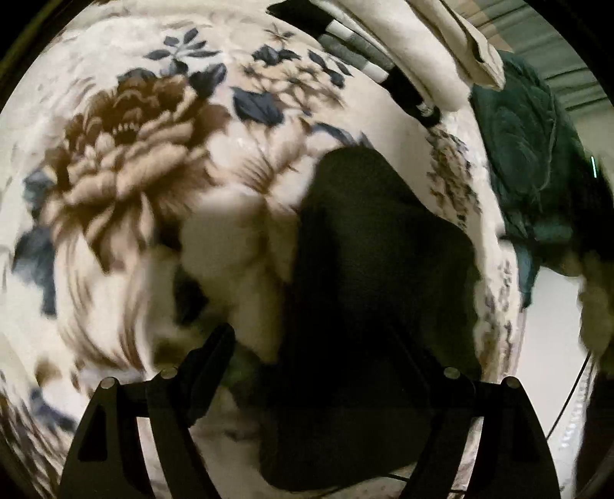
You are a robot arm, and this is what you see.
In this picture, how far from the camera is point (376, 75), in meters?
0.233
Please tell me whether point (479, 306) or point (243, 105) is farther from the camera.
point (479, 306)
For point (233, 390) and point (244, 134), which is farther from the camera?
point (244, 134)
